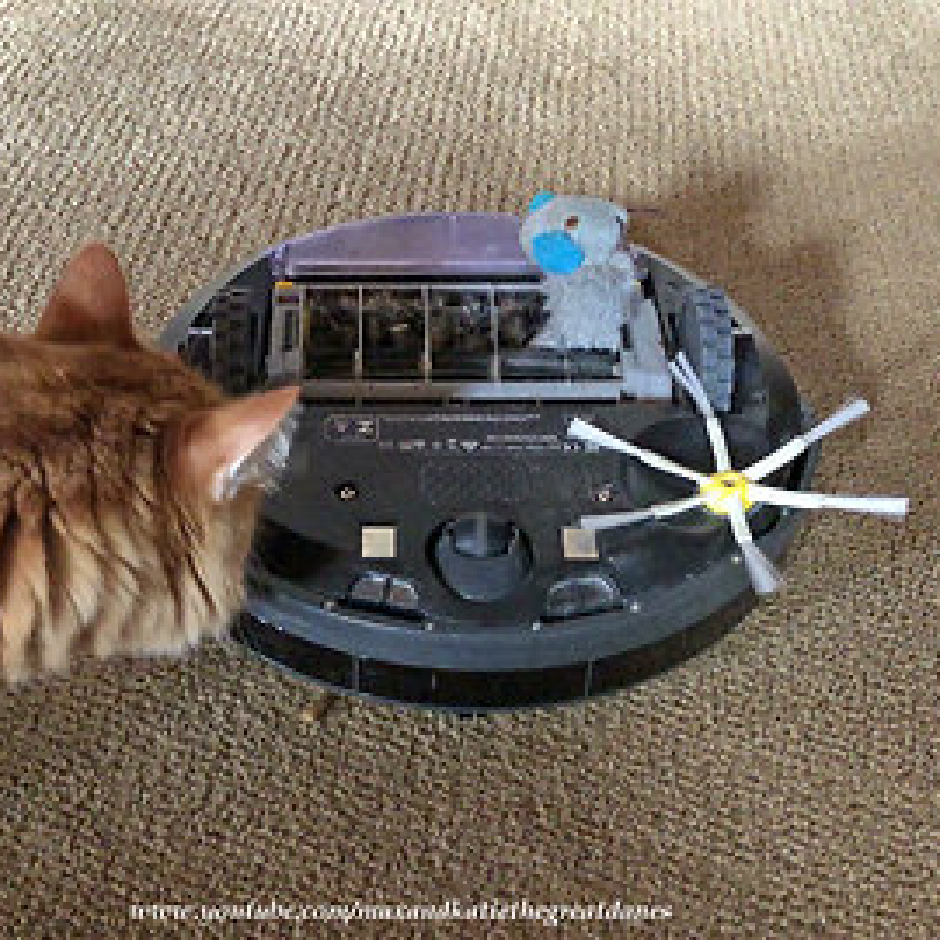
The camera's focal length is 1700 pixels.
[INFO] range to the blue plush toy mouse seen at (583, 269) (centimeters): 88
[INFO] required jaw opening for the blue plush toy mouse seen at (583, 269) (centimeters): 5
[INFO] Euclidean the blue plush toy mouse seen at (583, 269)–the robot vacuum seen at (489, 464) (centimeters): 12
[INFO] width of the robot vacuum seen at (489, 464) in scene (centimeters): 33
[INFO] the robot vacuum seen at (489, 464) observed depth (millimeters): 847
